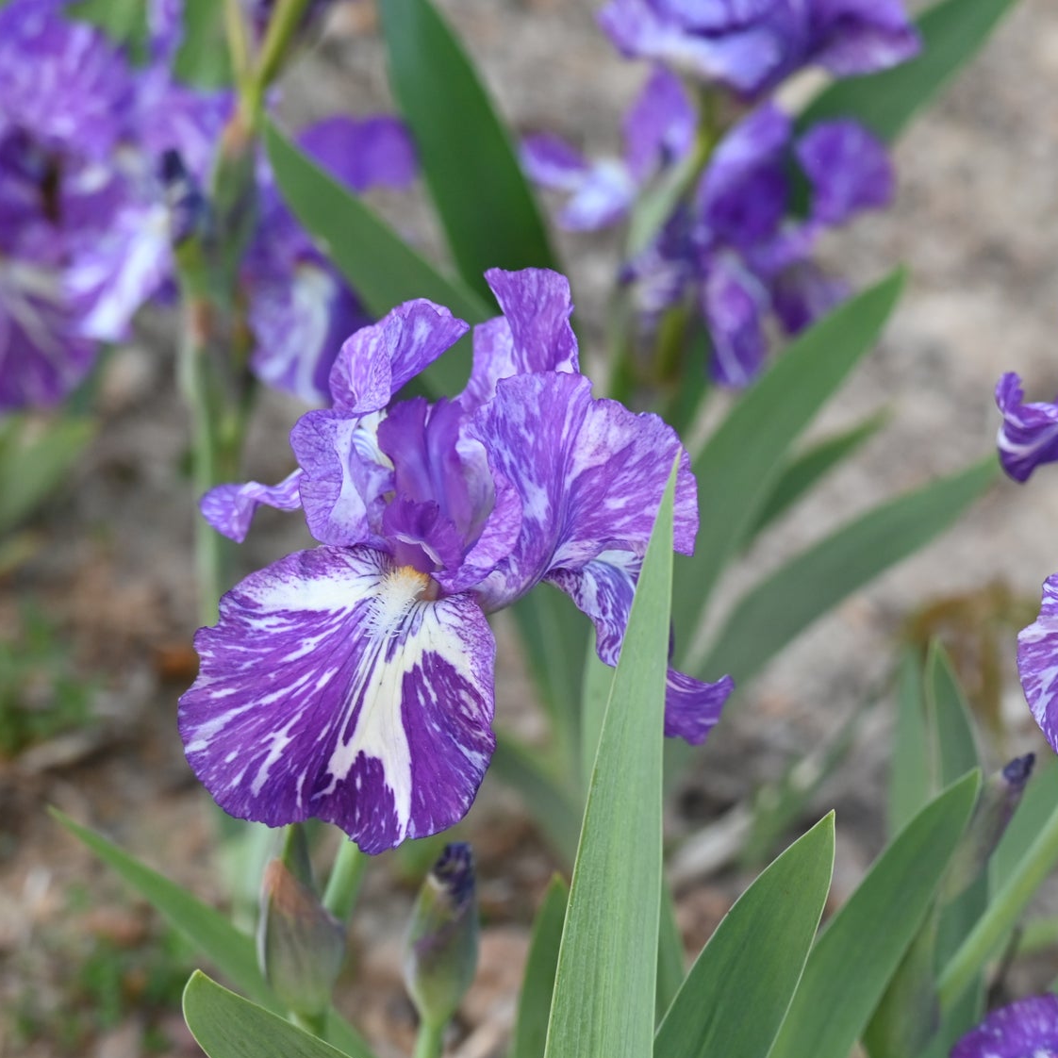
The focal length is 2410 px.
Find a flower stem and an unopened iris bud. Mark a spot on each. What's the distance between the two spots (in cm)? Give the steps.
Flower stem: pixel (1020, 888), depth ≈ 50.3 cm
Unopened iris bud: pixel (297, 934), depth ≈ 48.8 cm
Gap across the image ≈ 14.8 cm
Depth gap = 50.3 - 48.8 = 1.5 cm
Straight-line distance = √(gap across the image² + depth gap²) = √(14.8² + 1.5²) = 14.9 cm
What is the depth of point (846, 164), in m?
0.690
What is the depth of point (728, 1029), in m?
0.488
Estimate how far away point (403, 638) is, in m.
0.446
